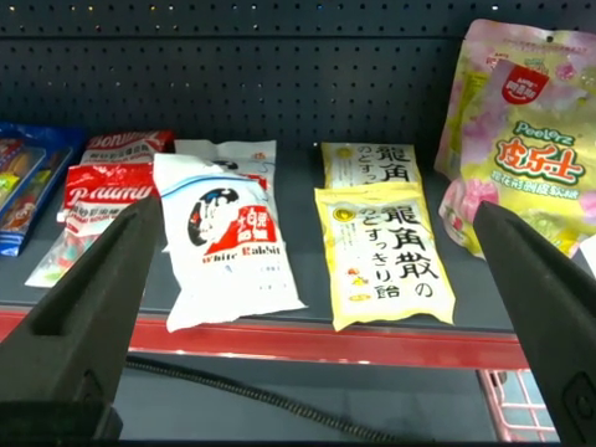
How far is the spot at pixel column 258, row 258 from me, looking through this camera?
13.8 inches
Please determine how far apart the white candy bag @ column 225, row 230 and the yellow bag @ column 383, row 253 are.
5.7 inches
is the spot at pixel column 265, row 87 closer than 8.1 inches to the camera
no
Distance of the spot at pixel column 216, row 273 from the lens?
13.5 inches
Is the spot at pixel column 400, row 50 more distant from the camera than 8 inches?
yes
